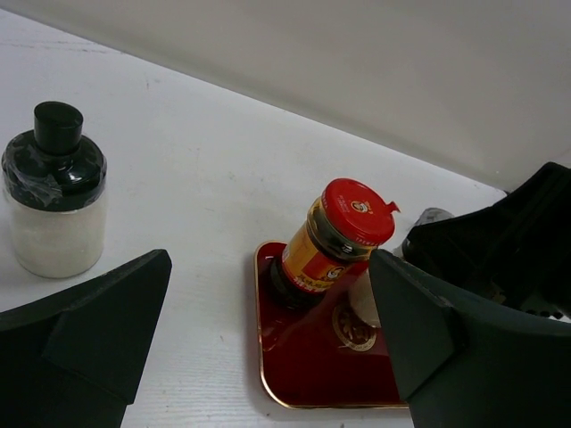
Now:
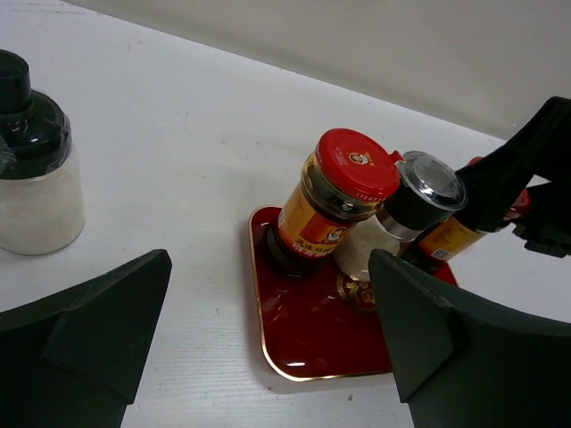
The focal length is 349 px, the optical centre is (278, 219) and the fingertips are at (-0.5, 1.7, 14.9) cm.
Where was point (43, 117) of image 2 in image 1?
[86, 158]
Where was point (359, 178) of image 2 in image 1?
[358, 224]
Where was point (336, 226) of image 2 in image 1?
[336, 266]
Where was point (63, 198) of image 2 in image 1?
[90, 229]
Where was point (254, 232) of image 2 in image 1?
[259, 265]
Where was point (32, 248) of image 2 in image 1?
[55, 271]
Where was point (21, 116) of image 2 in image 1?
[68, 158]
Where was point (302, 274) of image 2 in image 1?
[300, 307]
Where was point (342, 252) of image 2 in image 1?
[339, 291]
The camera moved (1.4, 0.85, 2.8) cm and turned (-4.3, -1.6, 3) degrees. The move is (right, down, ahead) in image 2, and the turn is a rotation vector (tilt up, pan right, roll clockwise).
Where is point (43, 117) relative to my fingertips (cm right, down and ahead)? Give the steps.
Same point in image 1: (86, 158)
Lens distortion: small
Without the rotation = (86, 158) rotated by (4.3, 1.6, -3) degrees = (92, 142)
Disparity in x = 92 - 43 = 49 px
Pixels from centre = 92 - 278 = -186 px
Depth = (focal length · move right - pixels from centre · move ahead) / disparity = (349 · 1.4 - (-186) · 2.8) / 49 = (488.6 - (-520.8)) / 49 = 1009.4 / 49 = 20.6 cm
Right of the camera ≈ -14.1 cm
Down from the camera ≈ -6.1 cm
Offset = (right, down, depth) - fingertips = (-14.1, -6.1, 20.6) - (-0.5, 1.7, 14.9) = (-13.6, -7.8, 5.7) cm
Would closing now pinch that exact spot? no
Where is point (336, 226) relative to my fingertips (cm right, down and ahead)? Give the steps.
Same point in image 1: (336, 266)
Lens distortion: small
Without the rotation = (336, 266) rotated by (4.3, 1.6, -3) degrees = (347, 236)
Disparity in x = 347 - 336 = 11 px
Pixels from centre = 347 - 278 = 69 px
Depth = (focal length · move right - pixels from centre · move ahead) / disparity = (349 · 1.4 - 69 · 2.8) / 11 = (488.6 - 193.2) / 11 = 295.4 / 11 = 26.9 cm
Right of the camera = (x - centre x) · depth / focal length = (336 - 278) · 26.9 / 349 = 4.5 cm
Down from the camera = (y - centre y) · depth / focal length = (226 - 219) · 26.9 / 349 = 0.5 cm
Offset = (right, down, depth) - fingertips = (4.5, 0.5, 26.9) - (-0.5, 1.7, 14.9) = (5.0, -1.2, 12.0) cm
Would closing now pinch that exact spot? no
